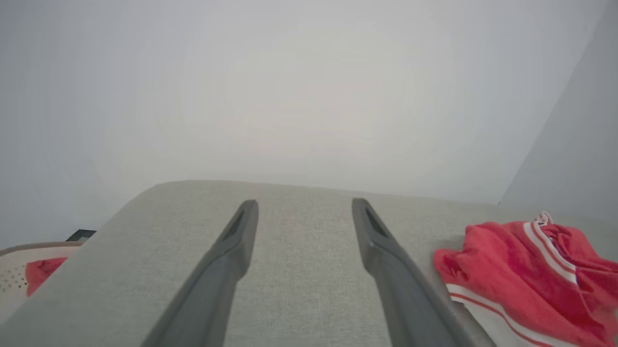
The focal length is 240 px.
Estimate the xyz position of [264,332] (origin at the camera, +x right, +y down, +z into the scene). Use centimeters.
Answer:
(-4.0, 15.6, 21.9)

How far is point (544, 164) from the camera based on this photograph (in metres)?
0.714

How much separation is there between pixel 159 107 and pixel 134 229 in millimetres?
313

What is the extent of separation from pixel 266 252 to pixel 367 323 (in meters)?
0.140

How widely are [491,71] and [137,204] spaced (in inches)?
32.22

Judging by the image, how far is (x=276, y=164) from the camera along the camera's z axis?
0.622 m

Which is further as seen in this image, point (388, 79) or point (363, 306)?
point (388, 79)

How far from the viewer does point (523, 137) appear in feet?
2.180

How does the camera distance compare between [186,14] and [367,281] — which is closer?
[367,281]

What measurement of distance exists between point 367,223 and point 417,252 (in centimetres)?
28.6

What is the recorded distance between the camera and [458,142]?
0.649 metres

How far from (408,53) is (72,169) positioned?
87.3cm

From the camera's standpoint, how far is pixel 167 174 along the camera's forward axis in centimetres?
60.9

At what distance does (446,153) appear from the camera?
0.660 metres

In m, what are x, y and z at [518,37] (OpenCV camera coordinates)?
(0.500, -0.308, 0.533)

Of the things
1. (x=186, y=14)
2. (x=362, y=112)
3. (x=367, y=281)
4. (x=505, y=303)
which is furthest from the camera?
(x=362, y=112)

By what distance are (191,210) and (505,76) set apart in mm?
772

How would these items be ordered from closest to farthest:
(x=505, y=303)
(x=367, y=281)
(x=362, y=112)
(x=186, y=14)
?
(x=505, y=303), (x=367, y=281), (x=186, y=14), (x=362, y=112)

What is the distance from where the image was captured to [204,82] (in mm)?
521

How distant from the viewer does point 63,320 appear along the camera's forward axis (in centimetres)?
21.8

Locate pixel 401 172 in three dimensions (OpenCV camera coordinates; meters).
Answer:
(0.267, 0.016, 0.671)

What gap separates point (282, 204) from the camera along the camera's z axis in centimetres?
40.6

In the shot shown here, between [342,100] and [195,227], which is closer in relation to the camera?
[195,227]
